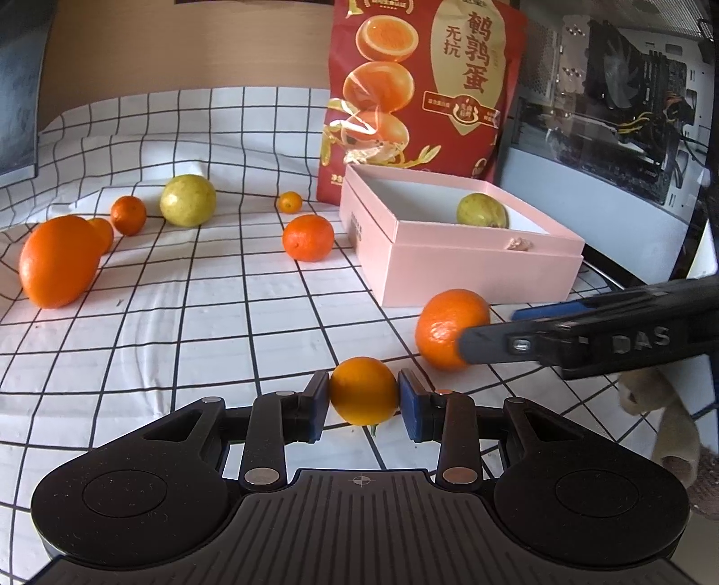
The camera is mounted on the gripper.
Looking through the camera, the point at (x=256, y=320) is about 9 in away.
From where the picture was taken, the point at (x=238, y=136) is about 17 in away.
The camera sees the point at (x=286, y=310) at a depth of 9 in.
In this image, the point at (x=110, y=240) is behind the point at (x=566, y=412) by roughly 4 in.
